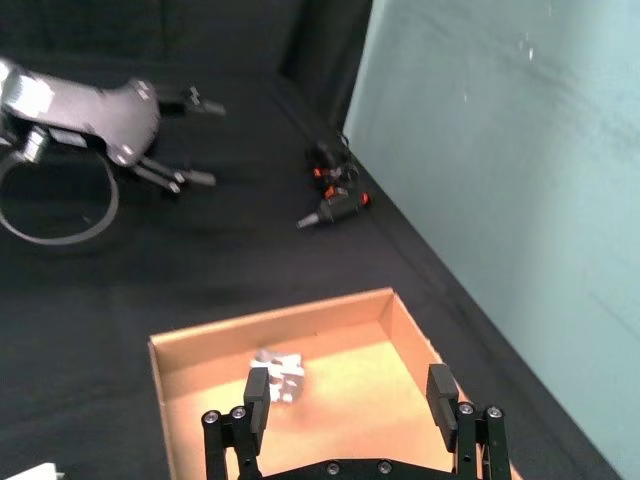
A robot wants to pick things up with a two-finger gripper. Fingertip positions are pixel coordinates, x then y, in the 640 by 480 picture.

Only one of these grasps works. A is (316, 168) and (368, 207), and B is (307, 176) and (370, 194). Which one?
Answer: B

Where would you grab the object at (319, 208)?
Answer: [[304, 178], [372, 193]]

